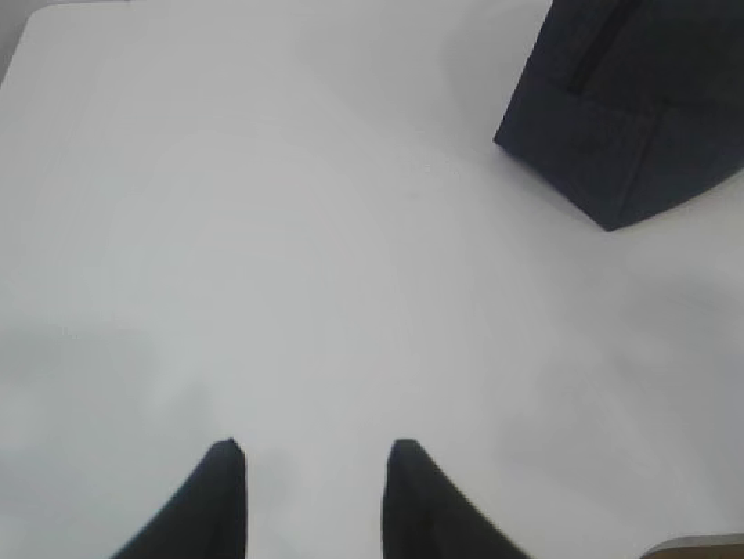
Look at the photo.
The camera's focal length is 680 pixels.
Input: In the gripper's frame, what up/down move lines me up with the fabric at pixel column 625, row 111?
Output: The gripper should go 38 mm up.
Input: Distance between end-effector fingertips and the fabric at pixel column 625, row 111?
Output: It's 403 mm.
